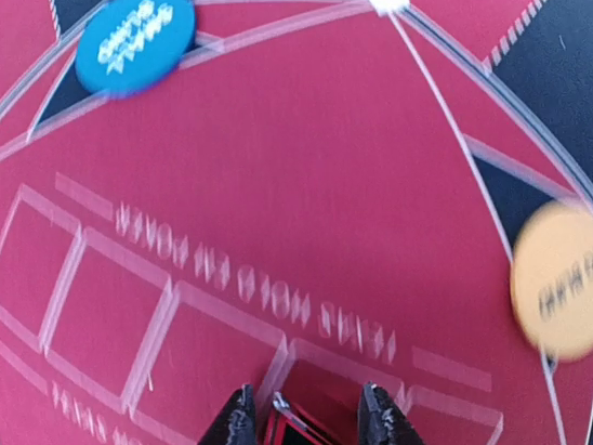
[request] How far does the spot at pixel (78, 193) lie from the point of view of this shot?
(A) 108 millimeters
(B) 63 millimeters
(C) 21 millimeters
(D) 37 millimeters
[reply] (A) 108 millimeters
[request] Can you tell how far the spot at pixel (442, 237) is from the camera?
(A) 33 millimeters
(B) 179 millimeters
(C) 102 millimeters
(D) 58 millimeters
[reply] (C) 102 millimeters
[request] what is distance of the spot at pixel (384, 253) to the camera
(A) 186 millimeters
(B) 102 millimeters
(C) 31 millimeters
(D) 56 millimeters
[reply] (B) 102 millimeters
